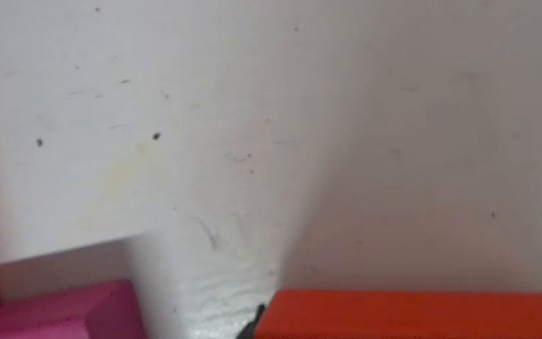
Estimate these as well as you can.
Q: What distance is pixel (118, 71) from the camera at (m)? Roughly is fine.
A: About 0.10 meters.
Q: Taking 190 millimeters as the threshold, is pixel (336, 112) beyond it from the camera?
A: No.
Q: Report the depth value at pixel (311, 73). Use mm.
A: About 95 millimeters.
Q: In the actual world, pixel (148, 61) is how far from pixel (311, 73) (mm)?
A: About 34 millimeters.
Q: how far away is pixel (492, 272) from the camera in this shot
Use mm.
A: About 96 millimeters.
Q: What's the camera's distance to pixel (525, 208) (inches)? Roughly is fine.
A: About 4 inches.
